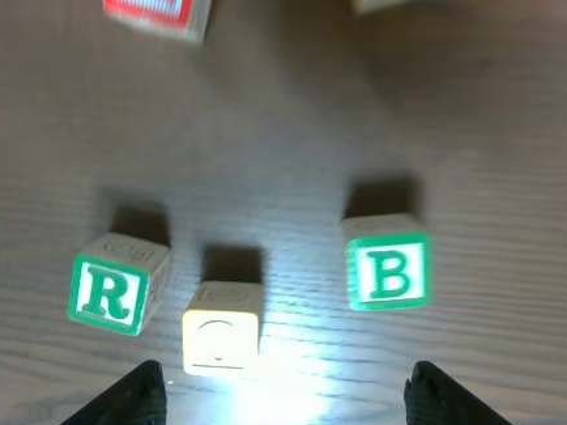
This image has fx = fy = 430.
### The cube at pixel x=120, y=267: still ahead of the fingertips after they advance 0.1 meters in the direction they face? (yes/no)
No

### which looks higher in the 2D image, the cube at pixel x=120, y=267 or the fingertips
The cube at pixel x=120, y=267

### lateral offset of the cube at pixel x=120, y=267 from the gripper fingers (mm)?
62 millimeters to the left

